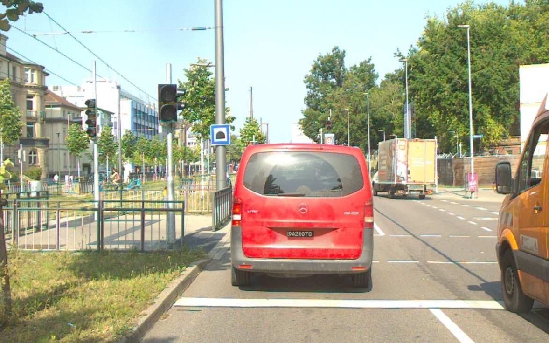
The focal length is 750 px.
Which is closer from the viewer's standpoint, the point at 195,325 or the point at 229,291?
the point at 195,325

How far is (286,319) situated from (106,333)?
2.05 meters

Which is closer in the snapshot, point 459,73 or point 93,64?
point 93,64

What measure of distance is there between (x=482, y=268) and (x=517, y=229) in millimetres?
3934

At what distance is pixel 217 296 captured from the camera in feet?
30.6

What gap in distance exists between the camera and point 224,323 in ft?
25.5

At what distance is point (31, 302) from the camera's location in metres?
8.19

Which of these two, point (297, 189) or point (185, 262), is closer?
point (297, 189)

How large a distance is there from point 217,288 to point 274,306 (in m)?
1.48

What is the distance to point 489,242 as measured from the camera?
16.2 m

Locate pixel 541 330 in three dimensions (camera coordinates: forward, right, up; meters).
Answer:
(7.44, 2.67, -1.52)

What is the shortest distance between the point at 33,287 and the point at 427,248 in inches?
330

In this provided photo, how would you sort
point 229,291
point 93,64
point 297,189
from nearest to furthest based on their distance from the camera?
point 297,189 → point 229,291 → point 93,64

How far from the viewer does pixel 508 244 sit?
8.58 m

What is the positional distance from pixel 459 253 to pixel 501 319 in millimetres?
6487

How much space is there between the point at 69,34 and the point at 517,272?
63.0 feet

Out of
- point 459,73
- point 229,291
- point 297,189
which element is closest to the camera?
point 297,189

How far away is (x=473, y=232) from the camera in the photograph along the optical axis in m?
18.9

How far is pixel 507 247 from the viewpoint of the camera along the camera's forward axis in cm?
863

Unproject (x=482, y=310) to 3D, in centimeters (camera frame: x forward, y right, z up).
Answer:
(850, 237, -151)

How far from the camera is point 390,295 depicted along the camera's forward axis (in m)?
9.33

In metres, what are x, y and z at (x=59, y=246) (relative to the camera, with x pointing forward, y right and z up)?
(15.24, -4.27, -1.42)

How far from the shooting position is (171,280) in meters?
9.84
